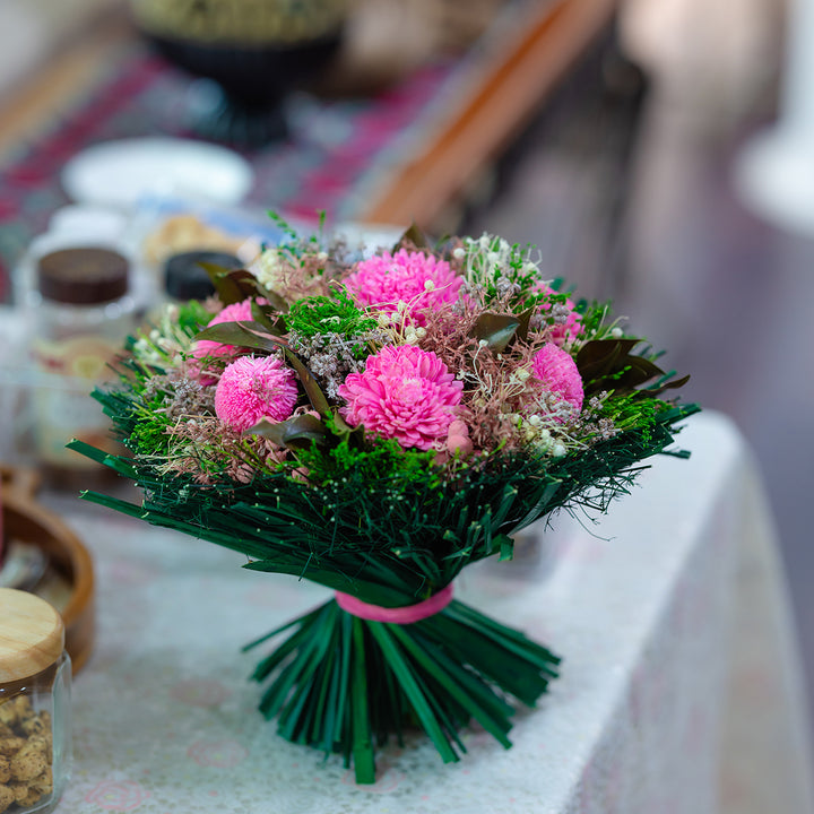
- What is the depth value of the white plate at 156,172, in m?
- 1.557 meters
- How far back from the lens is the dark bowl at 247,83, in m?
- 1.756 meters
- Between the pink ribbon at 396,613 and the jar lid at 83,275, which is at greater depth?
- the jar lid
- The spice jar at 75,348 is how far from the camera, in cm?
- 109.7 centimeters
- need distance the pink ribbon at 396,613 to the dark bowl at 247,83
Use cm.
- 98.3 centimeters
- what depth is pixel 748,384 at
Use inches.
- 91.7 inches
